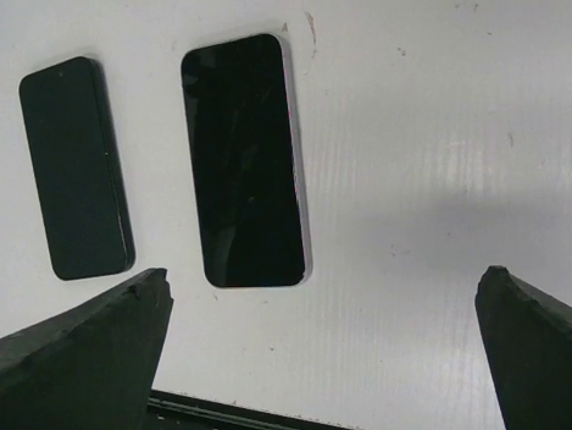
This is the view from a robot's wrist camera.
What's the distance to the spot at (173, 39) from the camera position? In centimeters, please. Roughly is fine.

34

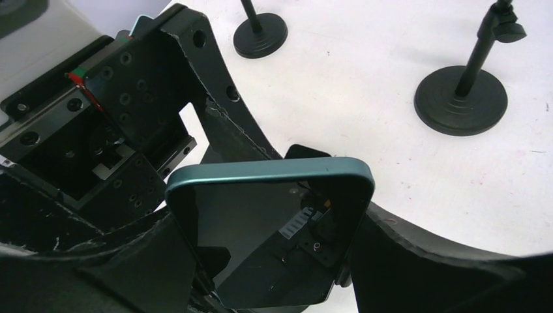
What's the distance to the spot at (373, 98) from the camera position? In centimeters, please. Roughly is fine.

44

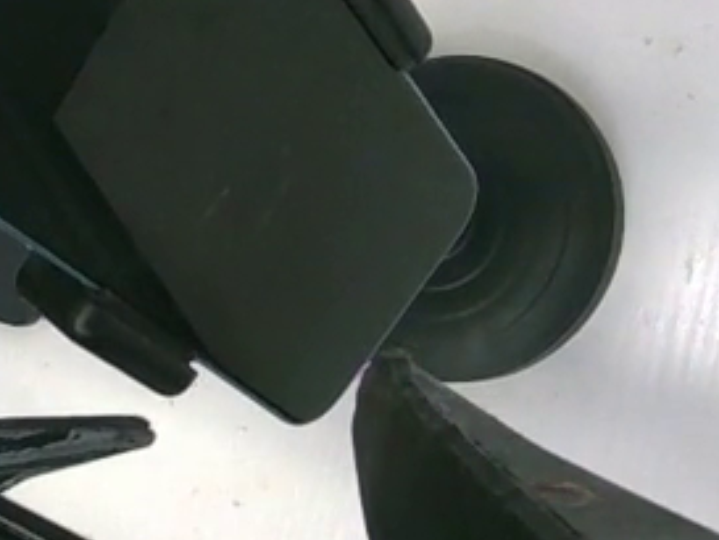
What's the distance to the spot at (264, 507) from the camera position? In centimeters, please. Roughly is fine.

44

